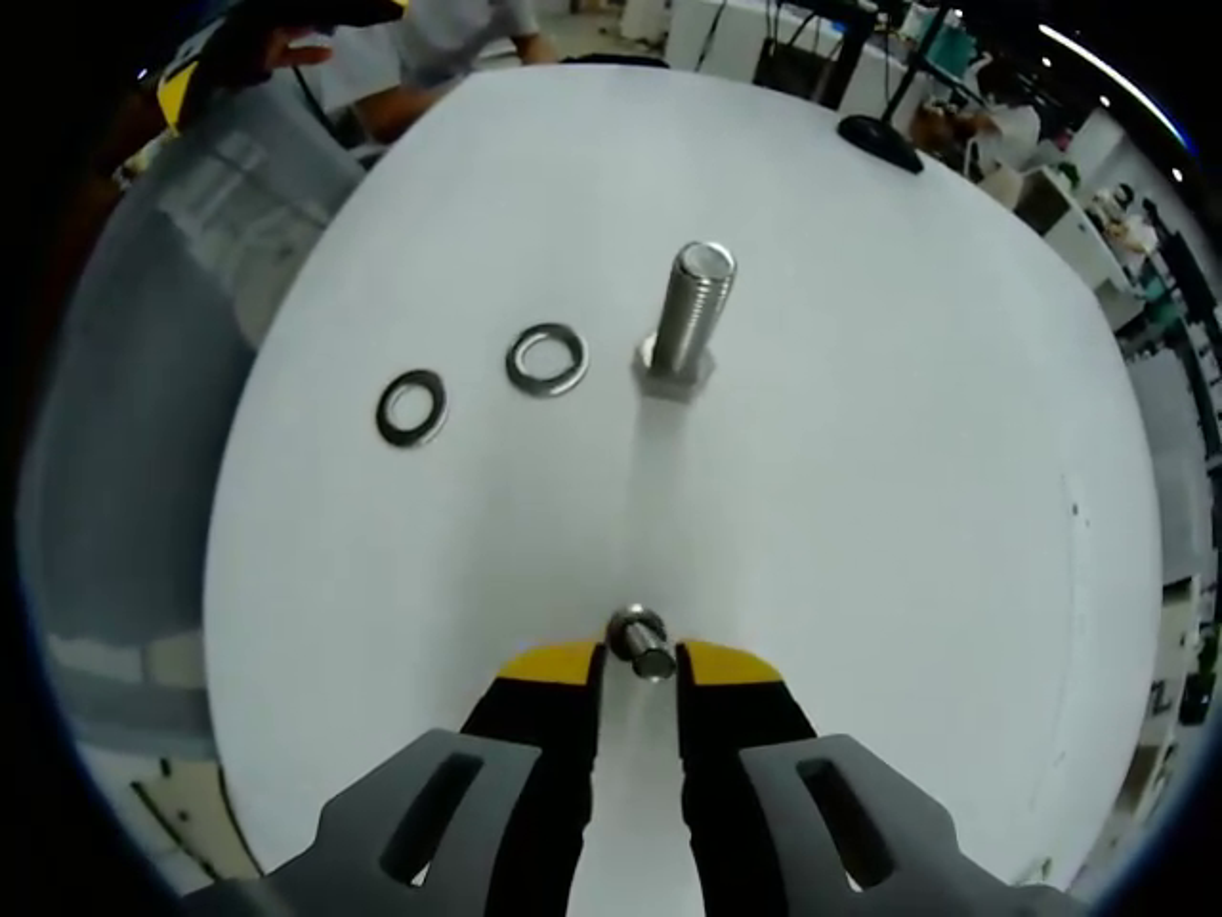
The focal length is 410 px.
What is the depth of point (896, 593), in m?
0.144
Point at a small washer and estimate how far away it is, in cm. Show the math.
Location: (527, 383)
Edges: (506, 360), (587, 360)
Apparent size = 587 - 506 = 81 px
Physical size ≈ 3.4 cm
Distance from the camera = focal length * physical size / apparent size = 410 * 3.4 / 81 = 17.2 cm
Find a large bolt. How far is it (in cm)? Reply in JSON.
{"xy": [673, 362], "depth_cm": 14.8}
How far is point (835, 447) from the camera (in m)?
0.161
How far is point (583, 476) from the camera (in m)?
0.151
